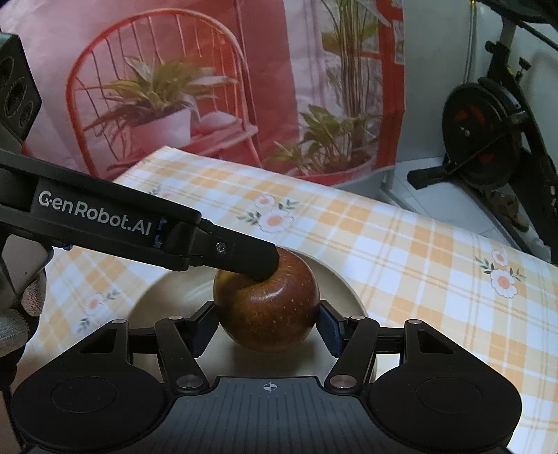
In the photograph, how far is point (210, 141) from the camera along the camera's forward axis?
22.70 inches

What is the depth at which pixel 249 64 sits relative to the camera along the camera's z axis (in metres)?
0.483

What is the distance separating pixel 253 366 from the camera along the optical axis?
18.1 centimetres

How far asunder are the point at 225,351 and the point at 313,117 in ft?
2.051

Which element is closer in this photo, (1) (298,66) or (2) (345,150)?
(1) (298,66)

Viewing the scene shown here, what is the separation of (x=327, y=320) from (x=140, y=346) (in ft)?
0.266

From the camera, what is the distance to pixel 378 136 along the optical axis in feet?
2.390

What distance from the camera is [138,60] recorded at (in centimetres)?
38.4

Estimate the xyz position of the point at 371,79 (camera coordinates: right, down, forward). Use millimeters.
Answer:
(294, -464, 584)

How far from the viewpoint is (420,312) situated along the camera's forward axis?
190mm

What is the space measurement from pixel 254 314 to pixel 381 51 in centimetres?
77.7

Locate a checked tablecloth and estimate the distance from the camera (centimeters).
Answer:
[419,251], 23.3 centimeters

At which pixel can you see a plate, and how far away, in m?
[344, 290], 0.188 m

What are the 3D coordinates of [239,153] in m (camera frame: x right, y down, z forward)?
(-0.070, -0.228, 0.627)

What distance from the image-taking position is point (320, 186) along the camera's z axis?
0.344 m

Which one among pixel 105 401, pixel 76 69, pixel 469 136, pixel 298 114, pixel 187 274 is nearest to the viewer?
pixel 105 401

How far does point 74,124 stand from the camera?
1.339ft

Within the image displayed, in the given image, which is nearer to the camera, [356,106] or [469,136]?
[356,106]
